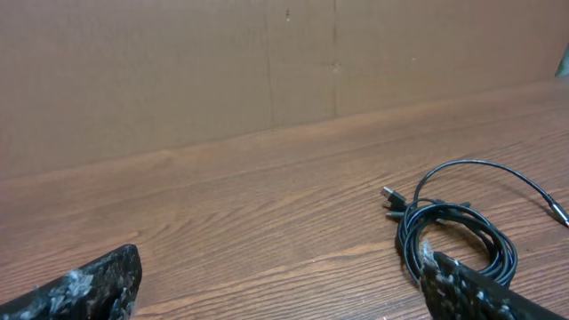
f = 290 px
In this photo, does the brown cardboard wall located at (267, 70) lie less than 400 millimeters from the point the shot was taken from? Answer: Nope.
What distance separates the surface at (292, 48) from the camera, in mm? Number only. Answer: 578
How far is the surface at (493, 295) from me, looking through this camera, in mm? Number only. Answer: 65
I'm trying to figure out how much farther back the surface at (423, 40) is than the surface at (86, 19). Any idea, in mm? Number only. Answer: 190
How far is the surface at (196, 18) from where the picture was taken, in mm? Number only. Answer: 507
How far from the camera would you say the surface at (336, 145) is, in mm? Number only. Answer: 549
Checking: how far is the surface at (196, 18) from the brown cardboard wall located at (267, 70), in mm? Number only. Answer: 158
